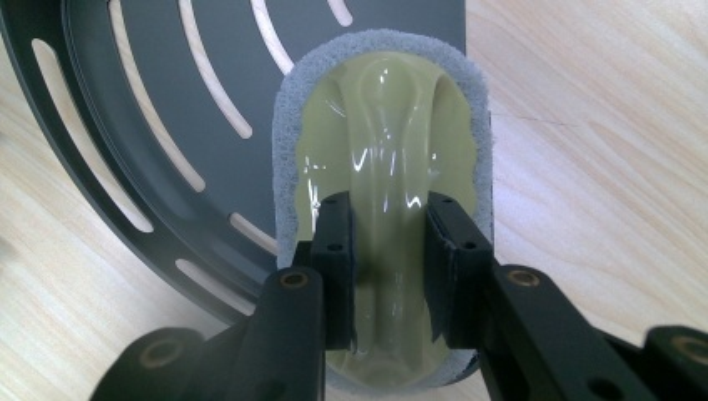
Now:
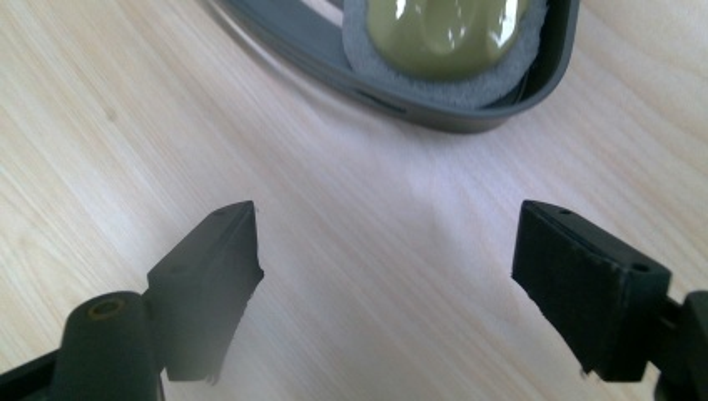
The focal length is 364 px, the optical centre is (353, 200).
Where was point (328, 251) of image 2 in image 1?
out of view
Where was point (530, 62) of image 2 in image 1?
hidden
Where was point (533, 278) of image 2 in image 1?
on the gripper
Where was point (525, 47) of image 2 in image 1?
hidden
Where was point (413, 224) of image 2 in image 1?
out of view
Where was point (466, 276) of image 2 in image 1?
out of view
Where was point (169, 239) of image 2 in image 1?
out of view
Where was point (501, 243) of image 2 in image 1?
out of view
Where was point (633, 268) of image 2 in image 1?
on the gripper
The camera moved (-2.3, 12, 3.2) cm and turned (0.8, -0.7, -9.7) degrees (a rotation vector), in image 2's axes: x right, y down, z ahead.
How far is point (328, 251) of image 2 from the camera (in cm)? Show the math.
Match in image 1: out of view, so can't triangulate
Depth by eye ~ 17.7 cm
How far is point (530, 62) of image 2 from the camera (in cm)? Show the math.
Match in image 1: hidden, so can't triangulate
Depth by eye ~ 14.2 cm
